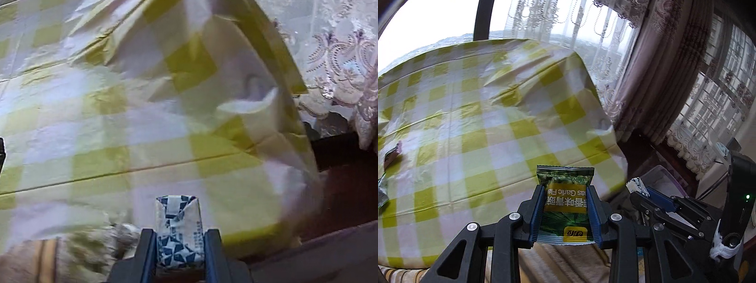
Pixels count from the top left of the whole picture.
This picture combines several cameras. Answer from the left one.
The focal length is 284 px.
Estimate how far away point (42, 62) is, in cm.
40.0
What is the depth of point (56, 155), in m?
0.264
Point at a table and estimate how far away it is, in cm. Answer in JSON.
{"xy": [95, 99], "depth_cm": 32.4}
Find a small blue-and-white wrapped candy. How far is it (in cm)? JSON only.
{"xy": [179, 230], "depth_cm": 12.0}
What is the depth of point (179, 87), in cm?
30.3
